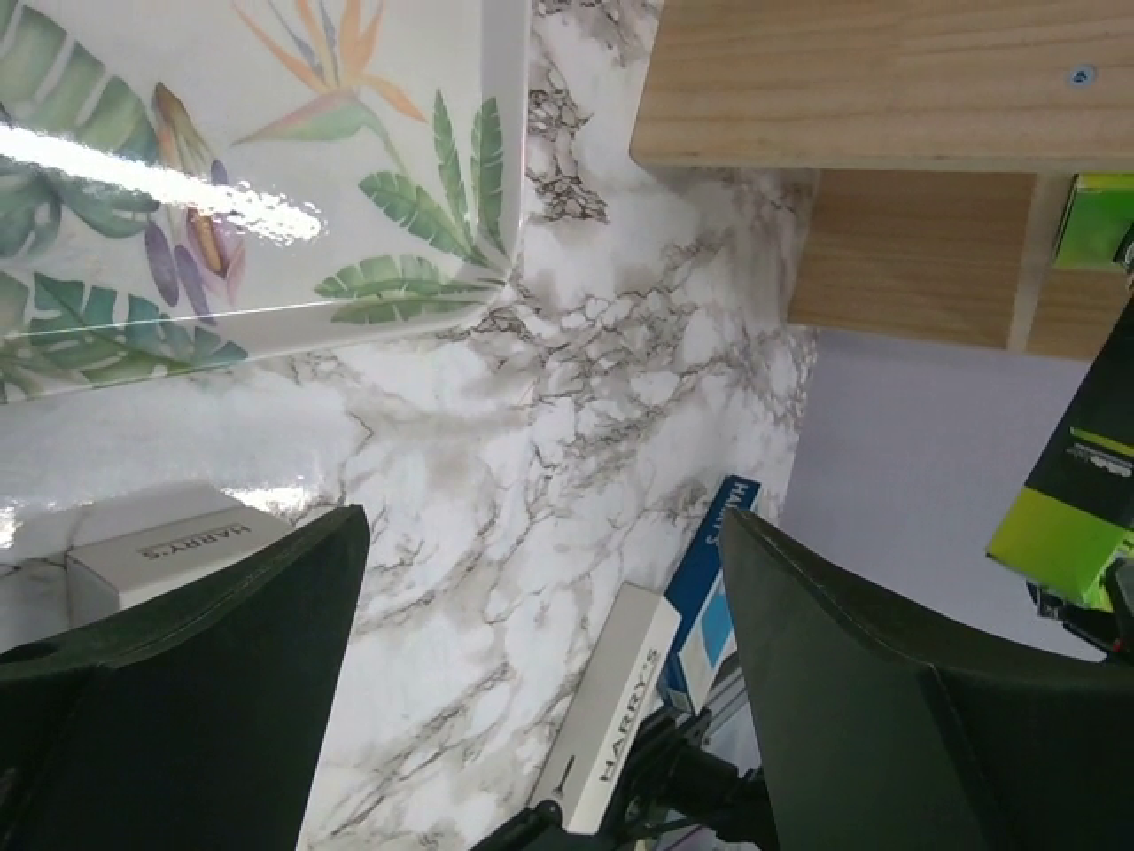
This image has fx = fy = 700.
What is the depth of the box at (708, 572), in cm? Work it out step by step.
Real size ≈ 20.5 cm
Edges: (686, 712), (722, 485)
Apparent size = sqrt((722 - 686)^2 + (712 - 485)^2) = 230 px
Depth = focal length * real size / apparent size = 700 * 20.5 / 230 = 62.4 cm
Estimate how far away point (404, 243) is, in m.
0.264
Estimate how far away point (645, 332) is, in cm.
45.7
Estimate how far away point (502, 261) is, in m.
0.295
